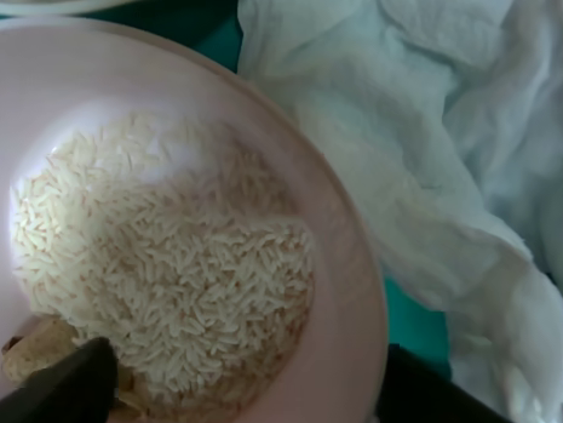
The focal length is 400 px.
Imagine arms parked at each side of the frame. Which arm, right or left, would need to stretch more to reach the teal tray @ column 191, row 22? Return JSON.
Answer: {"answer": "right"}
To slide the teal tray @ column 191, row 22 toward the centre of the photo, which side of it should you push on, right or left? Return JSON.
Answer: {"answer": "left"}
